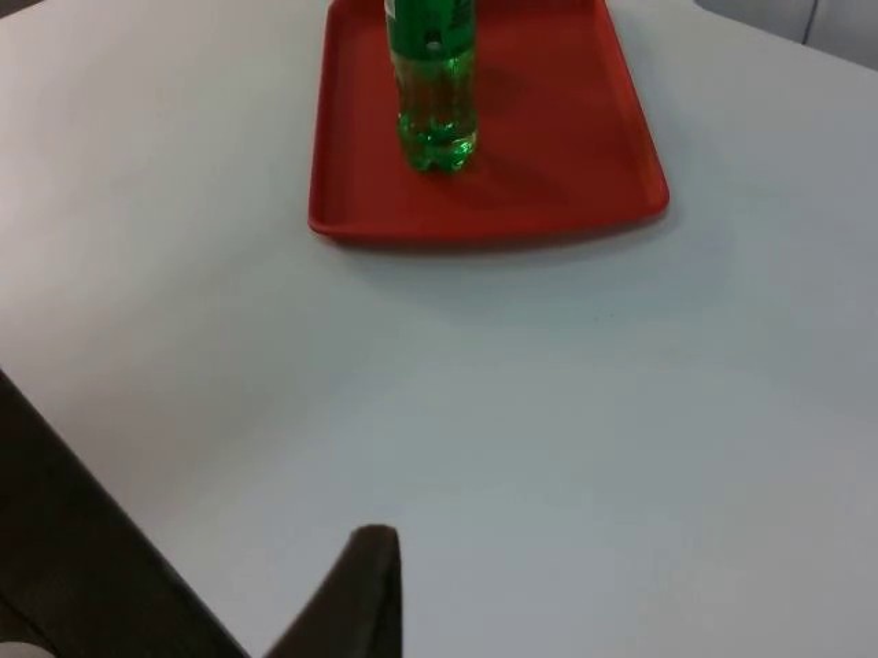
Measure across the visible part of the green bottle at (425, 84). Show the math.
Physical size ~ 5.4 cm
Edges: (398, 85), (473, 84)
Apparent size = sqrt((473 - 398)**2 + (85 - 84)**2) = 75 px
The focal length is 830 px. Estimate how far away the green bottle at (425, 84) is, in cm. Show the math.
Distance = focal length * physical size / apparent size = 830 * 5.4 / 75 = 59.8 cm
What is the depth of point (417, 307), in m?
0.547
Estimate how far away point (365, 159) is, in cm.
65.3
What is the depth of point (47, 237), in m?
0.616
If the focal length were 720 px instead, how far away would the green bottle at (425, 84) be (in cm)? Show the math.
Distance = focal length * physical size / apparent size = 720 * 5.4 / 75 = 51.8 cm
